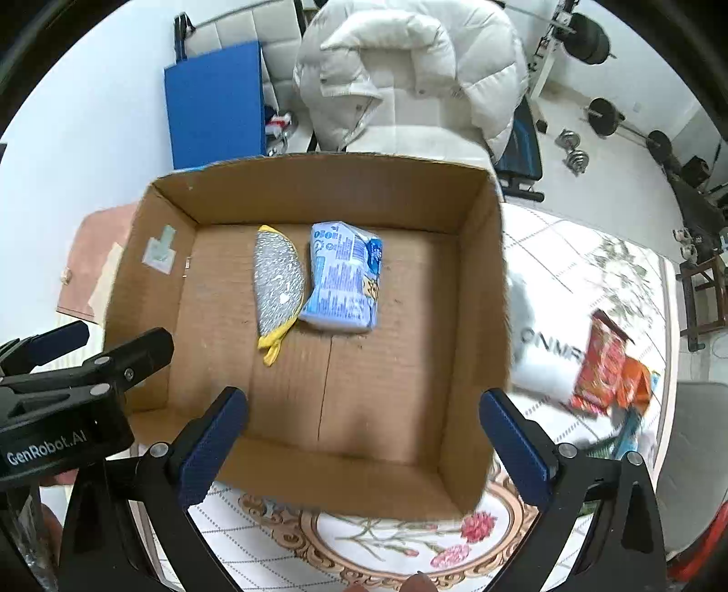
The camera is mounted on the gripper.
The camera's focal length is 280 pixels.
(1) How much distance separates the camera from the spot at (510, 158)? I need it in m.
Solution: 0.990
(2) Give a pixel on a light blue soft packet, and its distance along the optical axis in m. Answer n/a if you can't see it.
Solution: (343, 278), 0.241 meters
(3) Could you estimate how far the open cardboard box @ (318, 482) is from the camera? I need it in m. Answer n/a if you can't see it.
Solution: 0.185
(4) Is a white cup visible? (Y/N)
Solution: N
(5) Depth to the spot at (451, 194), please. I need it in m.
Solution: 0.213
